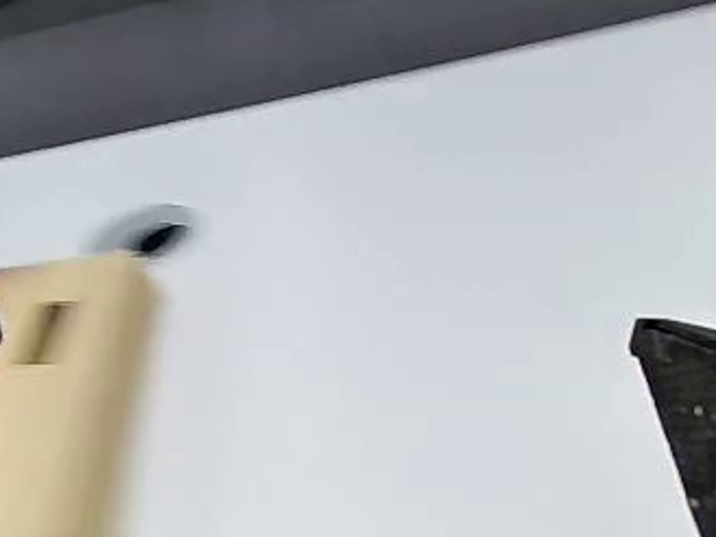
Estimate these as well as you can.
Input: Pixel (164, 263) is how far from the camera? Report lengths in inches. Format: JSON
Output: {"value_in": 12.1}
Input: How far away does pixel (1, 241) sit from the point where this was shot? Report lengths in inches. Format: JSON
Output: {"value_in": 14.3}
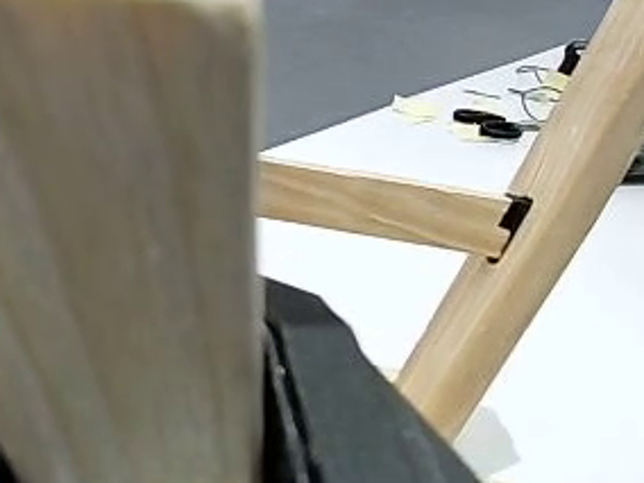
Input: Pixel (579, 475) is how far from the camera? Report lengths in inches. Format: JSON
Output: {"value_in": 14.8}
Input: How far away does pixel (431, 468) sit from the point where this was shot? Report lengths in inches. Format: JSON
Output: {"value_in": 2.5}
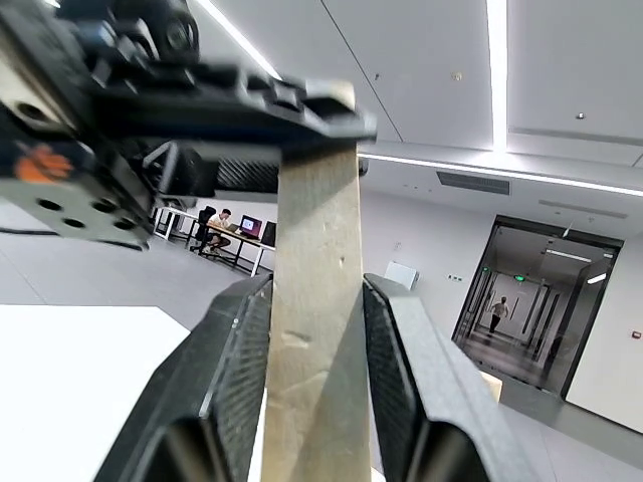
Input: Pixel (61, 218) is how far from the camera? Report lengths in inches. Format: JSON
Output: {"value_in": 4.5}
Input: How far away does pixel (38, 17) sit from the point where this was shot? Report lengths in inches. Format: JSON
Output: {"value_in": 3.1}
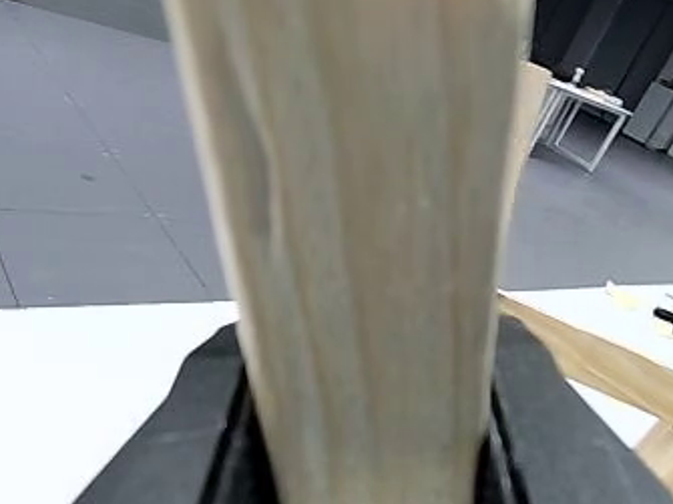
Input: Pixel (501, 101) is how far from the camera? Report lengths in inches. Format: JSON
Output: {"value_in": 2.1}
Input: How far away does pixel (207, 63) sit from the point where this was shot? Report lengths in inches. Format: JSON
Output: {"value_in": 2.2}
